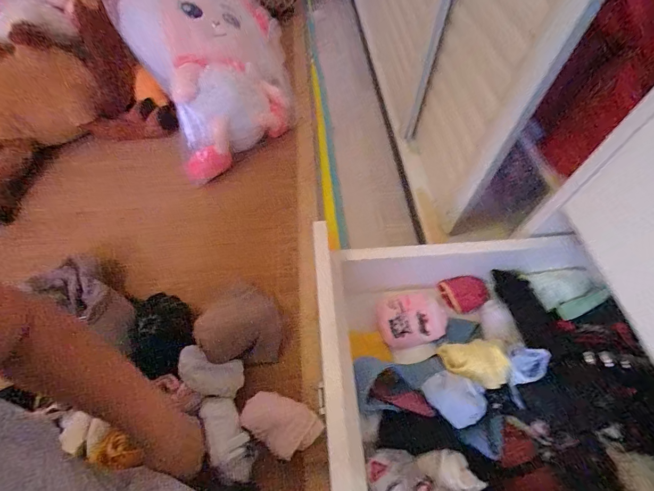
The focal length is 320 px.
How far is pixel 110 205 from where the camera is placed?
0.719 meters

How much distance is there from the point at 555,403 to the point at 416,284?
23.9 centimetres

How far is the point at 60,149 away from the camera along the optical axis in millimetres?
726

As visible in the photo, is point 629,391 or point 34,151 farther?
point 34,151

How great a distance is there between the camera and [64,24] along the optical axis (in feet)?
2.483

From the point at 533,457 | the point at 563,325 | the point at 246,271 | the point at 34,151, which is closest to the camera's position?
the point at 533,457

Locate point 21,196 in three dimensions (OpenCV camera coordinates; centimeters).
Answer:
(-66.8, -10.8, 69.2)

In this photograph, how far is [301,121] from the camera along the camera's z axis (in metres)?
0.791

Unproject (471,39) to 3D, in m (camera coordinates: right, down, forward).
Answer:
(0.265, -0.378, 0.582)

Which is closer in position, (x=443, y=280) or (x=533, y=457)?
(x=533, y=457)

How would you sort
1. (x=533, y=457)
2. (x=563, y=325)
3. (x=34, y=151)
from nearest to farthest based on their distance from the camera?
(x=533, y=457) < (x=563, y=325) < (x=34, y=151)

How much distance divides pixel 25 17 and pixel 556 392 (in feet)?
4.306

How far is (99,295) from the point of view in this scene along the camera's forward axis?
509 millimetres

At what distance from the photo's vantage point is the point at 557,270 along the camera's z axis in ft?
1.662

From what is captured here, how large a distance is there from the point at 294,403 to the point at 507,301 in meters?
0.367

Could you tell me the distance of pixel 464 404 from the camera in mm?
385

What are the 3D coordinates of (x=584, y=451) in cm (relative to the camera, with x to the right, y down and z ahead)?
(31.7, 25.4, 39.0)

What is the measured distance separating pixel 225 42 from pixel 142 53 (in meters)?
0.214

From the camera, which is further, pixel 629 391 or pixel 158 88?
pixel 158 88

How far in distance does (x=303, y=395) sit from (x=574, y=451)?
0.357 meters

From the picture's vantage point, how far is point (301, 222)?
0.650 metres

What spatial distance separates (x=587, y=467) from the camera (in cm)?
37.9

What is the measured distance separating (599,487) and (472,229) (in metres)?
0.400
